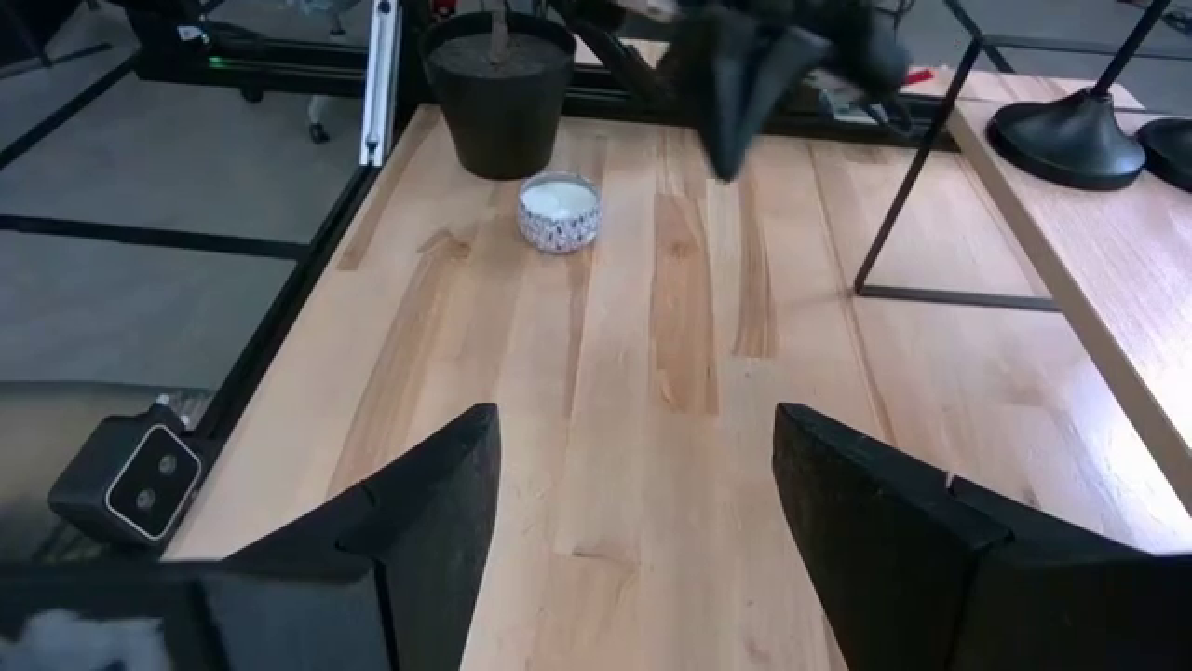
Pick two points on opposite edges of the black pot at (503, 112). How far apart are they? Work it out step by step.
Actual span ~ 9.5 cm
Edge pixels: (436, 95), (563, 95)
Span in pixels = 563 - 436 = 127 px
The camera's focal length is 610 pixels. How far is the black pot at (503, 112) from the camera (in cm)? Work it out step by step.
Depth = focal length * actual span / span in pixels = 610 * 9.5 / 127 = 45.6 cm
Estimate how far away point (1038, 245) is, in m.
0.26
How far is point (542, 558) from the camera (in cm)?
30.0
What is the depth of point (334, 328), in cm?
39.0
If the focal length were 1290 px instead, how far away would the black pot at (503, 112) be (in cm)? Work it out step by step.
Depth = focal length * actual span / span in pixels = 1290 * 9.5 / 127 = 96.5 cm
